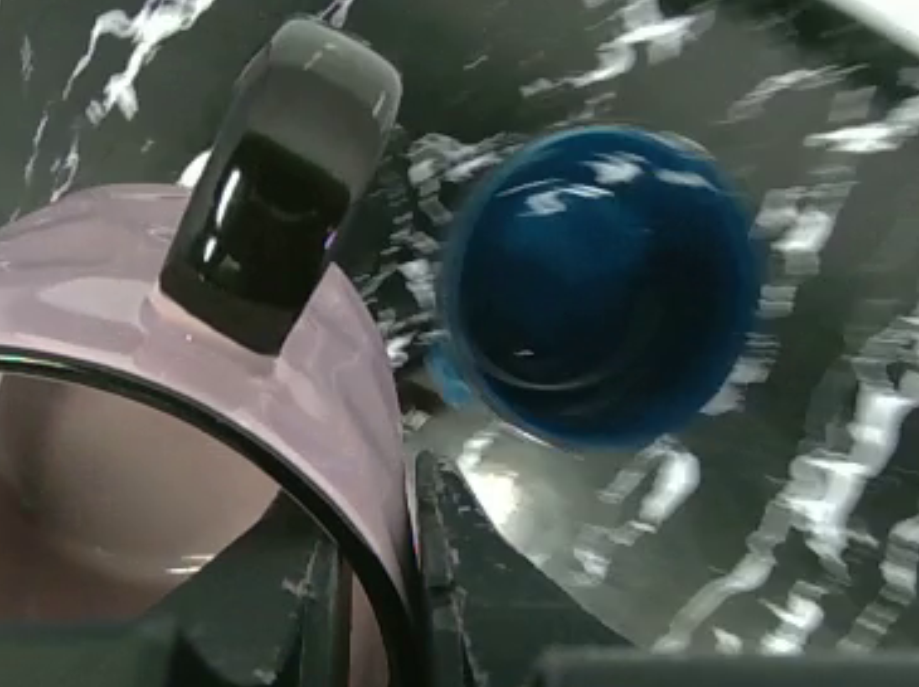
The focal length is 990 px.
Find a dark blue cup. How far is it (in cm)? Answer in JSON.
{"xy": [600, 268], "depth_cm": 34.1}
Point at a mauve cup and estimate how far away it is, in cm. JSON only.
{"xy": [54, 426], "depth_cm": 15.8}
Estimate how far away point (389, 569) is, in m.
0.105
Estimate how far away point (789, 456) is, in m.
0.353
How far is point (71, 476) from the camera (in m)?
0.162
